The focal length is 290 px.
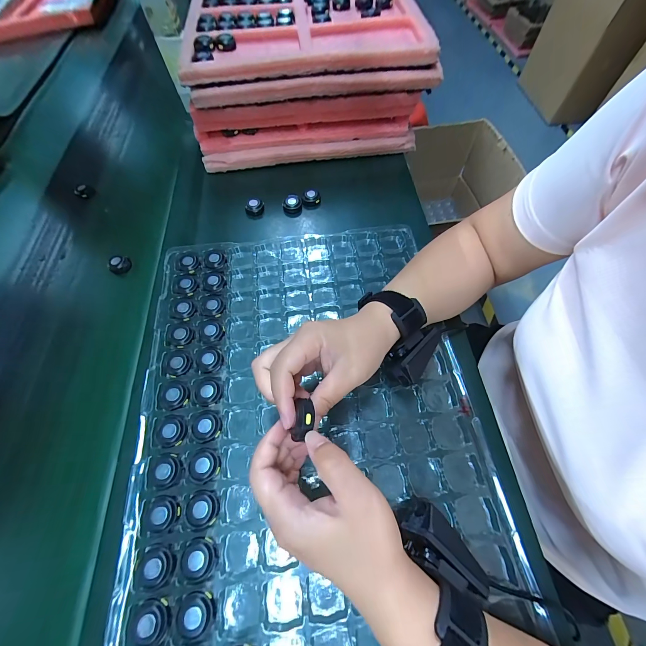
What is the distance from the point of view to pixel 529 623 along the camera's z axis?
0.24m

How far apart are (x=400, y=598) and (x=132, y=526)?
236 millimetres

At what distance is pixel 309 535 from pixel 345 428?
0.15 meters

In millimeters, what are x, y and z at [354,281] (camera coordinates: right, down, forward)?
(44, -56, 391)

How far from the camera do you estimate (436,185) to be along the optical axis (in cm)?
103.7

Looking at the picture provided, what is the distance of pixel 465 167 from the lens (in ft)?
3.31

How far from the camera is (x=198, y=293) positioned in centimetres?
37.8

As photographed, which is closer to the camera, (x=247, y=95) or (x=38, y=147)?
(x=247, y=95)

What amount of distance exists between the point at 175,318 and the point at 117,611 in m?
0.28

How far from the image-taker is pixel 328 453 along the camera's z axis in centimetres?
18.1

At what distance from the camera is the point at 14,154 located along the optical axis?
63.5 cm

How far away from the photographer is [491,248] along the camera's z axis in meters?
0.33

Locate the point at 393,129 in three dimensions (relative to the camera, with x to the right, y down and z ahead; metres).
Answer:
(0.121, -0.334, 0.493)

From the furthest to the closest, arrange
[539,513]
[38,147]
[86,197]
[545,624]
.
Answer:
[38,147]
[86,197]
[539,513]
[545,624]

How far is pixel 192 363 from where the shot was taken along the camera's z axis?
13.19 inches

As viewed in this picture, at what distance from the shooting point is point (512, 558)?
0.25 m

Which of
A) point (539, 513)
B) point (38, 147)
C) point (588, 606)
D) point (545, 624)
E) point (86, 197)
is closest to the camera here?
point (545, 624)

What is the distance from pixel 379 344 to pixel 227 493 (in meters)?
0.21

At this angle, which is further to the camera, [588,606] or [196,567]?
[588,606]

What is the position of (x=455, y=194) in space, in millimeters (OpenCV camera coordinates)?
(497, -484, 1071)

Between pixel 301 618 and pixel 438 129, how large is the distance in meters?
1.12

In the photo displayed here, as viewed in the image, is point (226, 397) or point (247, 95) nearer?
point (226, 397)

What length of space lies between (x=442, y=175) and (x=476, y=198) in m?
0.17
